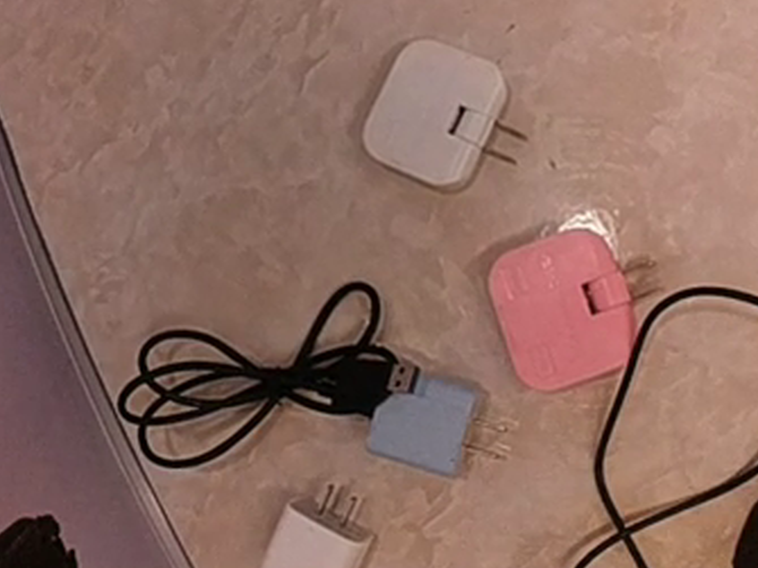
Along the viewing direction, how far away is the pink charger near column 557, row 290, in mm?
342
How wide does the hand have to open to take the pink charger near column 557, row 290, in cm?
5.8
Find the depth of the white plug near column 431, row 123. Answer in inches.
14.9
